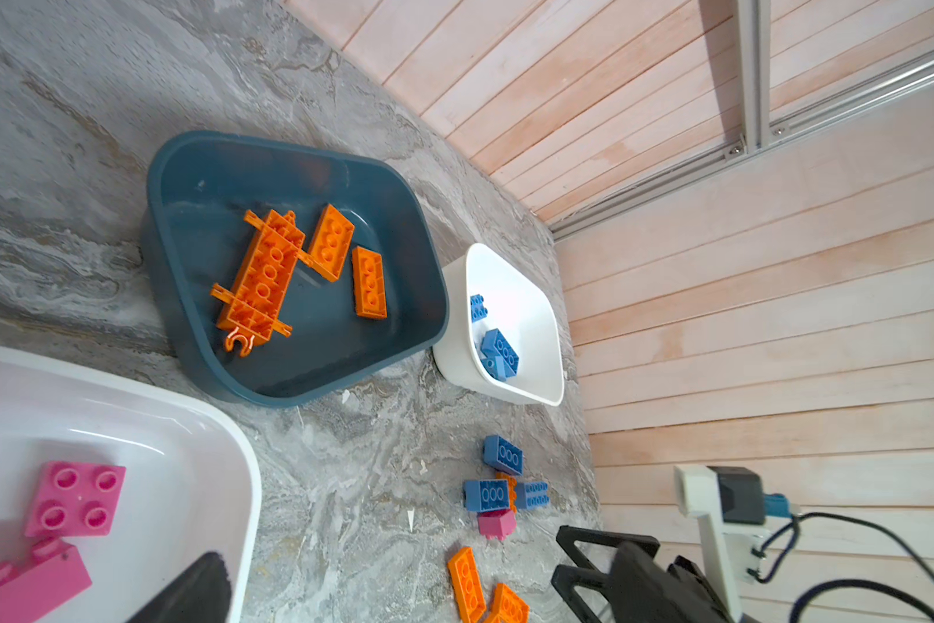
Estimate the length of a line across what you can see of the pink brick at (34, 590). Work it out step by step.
Real span: about 2.3 cm
Opposite edges: (18, 565), (48, 613)
Apparent span = sqrt((48 - 18)^2 + (613 - 565)^2) = 57 px
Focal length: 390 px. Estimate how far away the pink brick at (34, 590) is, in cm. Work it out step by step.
Distance from the camera = focal length * real span / apparent span = 390 * 2.3 / 57 = 15.7 cm
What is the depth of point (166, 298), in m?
0.230
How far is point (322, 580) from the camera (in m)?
0.300
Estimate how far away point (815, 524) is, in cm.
62.8
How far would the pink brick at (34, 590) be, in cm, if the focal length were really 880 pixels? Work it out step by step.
Distance from the camera = focal length * real span / apparent span = 880 * 2.3 / 57 = 35.5 cm
